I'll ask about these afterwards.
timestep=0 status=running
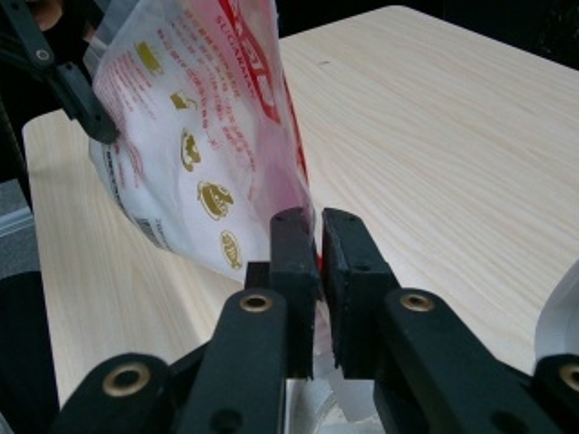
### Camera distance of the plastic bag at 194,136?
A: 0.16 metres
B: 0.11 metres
A

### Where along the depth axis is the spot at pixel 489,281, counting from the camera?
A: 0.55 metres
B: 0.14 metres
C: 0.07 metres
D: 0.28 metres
D

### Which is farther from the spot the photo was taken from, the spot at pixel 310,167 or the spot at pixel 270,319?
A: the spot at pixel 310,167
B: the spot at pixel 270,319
A

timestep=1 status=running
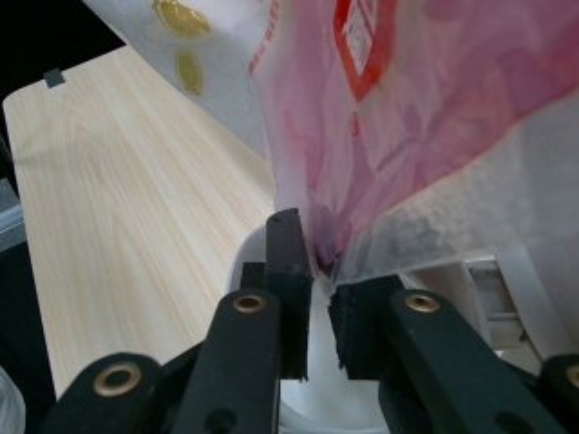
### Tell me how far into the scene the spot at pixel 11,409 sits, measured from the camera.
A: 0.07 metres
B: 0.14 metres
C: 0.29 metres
C

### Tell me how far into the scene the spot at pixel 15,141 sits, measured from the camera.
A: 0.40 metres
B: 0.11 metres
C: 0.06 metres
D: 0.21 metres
A

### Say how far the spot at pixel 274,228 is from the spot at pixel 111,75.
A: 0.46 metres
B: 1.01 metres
A

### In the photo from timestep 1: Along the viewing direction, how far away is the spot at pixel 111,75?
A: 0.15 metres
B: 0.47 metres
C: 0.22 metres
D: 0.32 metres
B

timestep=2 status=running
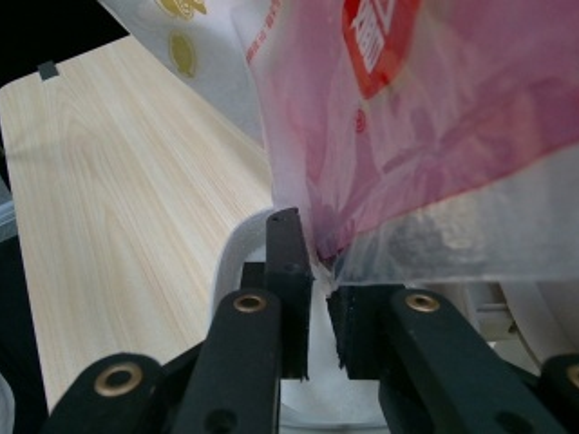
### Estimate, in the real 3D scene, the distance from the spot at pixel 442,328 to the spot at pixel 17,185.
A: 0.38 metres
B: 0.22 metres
A

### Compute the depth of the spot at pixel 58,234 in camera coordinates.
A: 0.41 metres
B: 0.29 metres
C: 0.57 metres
B

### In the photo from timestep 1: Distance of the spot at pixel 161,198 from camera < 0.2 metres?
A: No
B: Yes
A

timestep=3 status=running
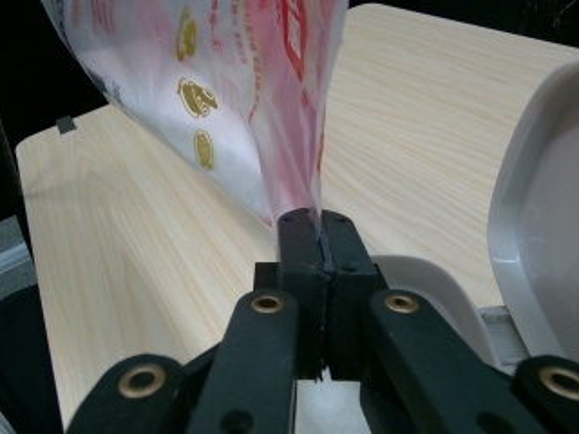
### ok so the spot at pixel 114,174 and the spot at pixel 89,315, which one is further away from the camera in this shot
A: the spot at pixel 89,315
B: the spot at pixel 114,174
B

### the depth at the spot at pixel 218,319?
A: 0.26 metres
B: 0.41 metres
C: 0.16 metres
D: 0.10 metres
A

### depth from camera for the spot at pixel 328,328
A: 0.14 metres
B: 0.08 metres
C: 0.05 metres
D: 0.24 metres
B

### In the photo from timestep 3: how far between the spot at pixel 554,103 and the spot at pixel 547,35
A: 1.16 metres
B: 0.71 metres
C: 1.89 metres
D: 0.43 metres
C

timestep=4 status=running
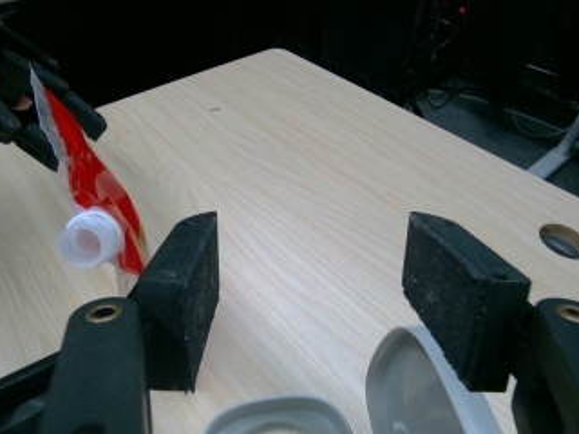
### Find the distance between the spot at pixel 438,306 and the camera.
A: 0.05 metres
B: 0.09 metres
B

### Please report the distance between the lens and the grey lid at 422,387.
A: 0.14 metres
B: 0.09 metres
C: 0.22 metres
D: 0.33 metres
A

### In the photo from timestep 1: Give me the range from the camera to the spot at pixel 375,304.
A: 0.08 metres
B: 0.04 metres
A

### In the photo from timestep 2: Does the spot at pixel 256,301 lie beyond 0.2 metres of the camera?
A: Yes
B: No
B

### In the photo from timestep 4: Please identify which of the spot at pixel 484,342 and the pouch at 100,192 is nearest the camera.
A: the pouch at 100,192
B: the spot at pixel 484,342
B

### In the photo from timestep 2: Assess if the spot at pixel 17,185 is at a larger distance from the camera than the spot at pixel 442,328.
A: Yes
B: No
A

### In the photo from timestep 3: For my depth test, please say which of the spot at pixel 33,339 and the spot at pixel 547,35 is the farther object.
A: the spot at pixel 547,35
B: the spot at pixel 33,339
A

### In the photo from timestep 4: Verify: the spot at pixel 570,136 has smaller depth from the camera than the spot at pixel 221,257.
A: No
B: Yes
A

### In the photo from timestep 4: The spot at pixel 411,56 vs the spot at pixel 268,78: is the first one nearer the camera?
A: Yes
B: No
B

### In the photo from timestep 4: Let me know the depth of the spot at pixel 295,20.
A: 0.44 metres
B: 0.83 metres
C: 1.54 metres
C

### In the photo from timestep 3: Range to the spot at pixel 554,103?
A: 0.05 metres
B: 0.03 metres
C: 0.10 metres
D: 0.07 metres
C

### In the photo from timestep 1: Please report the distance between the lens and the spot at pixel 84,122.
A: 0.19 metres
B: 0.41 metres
B

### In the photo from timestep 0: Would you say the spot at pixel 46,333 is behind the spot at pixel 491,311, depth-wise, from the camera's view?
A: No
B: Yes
B

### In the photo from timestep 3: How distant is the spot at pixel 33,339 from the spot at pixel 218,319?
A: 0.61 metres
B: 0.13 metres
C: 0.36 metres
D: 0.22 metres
D

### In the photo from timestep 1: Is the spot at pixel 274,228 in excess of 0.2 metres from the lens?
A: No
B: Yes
A

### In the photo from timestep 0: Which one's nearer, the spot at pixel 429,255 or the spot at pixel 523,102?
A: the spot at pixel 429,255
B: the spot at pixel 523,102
A

